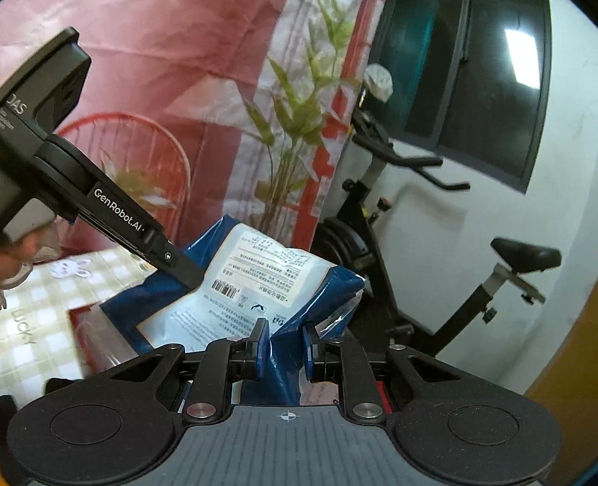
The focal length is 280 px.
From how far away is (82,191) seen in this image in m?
0.102

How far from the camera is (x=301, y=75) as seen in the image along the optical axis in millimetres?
732

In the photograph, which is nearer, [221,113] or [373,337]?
[221,113]

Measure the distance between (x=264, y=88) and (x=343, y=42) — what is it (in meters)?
0.346

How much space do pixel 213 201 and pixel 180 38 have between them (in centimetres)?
45.3

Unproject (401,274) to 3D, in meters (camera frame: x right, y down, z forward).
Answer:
(0.460, 0.134, 1.204)

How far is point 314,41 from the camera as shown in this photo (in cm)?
69.5

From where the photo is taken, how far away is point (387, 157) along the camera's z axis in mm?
742

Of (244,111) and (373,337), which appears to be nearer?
(244,111)

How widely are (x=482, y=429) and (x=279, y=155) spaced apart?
0.844 m

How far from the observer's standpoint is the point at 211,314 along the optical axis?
0.164m

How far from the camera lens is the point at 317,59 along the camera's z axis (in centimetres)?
73.4

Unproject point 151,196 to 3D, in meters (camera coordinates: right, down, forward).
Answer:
(-0.363, -0.119, 0.626)

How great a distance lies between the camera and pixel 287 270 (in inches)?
6.65

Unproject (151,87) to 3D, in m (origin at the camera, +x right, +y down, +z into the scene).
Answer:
(-0.322, -0.354, 0.499)

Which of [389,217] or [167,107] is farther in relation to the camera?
[389,217]

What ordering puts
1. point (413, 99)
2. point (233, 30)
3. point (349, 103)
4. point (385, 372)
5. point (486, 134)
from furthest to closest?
point (413, 99) > point (486, 134) > point (349, 103) > point (233, 30) > point (385, 372)

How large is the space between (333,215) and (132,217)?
3.509 feet

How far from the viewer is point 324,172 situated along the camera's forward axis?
38.09 inches

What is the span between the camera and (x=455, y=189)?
97.3 centimetres

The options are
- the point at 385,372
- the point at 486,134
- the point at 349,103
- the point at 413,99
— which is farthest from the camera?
the point at 413,99

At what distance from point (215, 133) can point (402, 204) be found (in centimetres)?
88.1

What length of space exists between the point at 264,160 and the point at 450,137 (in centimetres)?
93.1
